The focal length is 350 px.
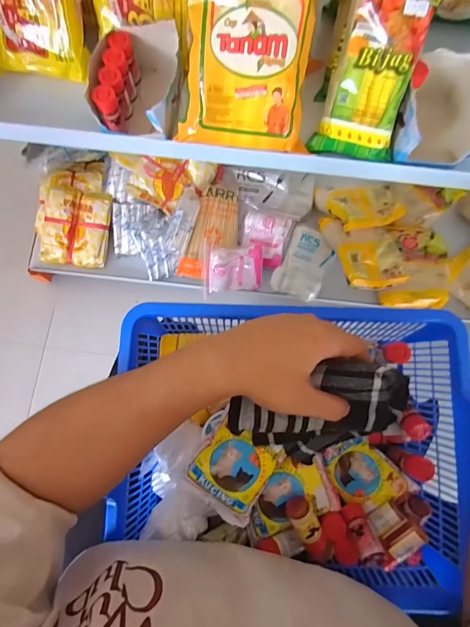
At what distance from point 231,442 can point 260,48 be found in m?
0.368

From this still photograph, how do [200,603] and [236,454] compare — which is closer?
[200,603]

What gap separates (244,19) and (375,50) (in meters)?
0.137

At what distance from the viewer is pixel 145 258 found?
79.5 cm

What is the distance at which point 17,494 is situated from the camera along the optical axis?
0.812ft

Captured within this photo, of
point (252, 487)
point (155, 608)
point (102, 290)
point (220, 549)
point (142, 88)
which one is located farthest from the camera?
point (102, 290)

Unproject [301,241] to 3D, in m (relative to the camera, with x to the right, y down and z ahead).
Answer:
(0.151, -0.165, 0.797)

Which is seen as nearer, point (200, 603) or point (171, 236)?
point (200, 603)

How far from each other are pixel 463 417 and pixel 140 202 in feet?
2.353

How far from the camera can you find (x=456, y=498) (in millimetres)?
339

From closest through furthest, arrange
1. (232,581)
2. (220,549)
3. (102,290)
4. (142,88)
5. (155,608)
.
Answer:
(155,608) < (232,581) < (220,549) < (142,88) < (102,290)

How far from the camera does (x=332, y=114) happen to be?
1.264 feet

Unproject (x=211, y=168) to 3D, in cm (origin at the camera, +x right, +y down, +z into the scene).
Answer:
(-5.2, -32.4, 78.7)

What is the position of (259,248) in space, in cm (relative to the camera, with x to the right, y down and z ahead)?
(5.3, -14.3, 77.3)

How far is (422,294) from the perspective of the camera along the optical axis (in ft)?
2.534

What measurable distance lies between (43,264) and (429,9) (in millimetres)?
797

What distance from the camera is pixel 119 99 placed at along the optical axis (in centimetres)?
38.8

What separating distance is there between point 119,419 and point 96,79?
13.91 inches

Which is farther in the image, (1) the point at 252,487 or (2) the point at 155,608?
(1) the point at 252,487

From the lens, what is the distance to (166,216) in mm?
791

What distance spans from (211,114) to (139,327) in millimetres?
228

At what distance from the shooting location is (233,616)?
237mm

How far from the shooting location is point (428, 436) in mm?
373
